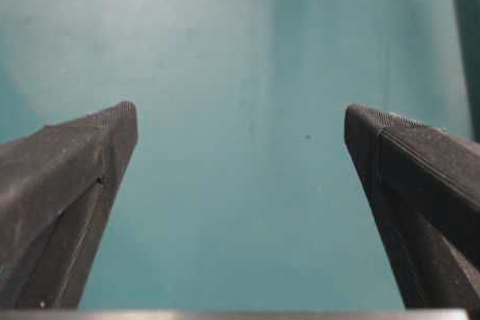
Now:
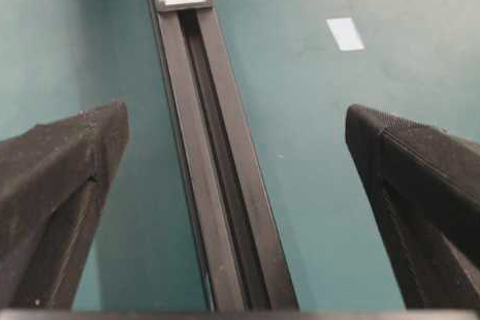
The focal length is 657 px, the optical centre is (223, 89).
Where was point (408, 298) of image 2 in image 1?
on the gripper
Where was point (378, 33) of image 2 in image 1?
out of view
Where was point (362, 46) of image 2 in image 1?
out of view
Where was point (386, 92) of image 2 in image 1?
out of view
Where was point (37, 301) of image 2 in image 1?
on the gripper
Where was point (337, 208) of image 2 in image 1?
out of view
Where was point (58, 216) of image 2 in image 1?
on the gripper
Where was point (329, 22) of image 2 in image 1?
out of view
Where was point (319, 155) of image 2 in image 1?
out of view
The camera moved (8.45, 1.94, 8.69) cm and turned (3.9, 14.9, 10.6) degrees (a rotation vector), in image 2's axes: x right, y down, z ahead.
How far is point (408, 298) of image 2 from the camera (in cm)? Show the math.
Match in image 1: it moves with the camera, so can't triangulate
Estimated depth ≈ 12.9 cm
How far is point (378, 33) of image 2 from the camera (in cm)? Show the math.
Match in image 1: out of view, so can't triangulate
Estimated depth ≈ 26.6 cm
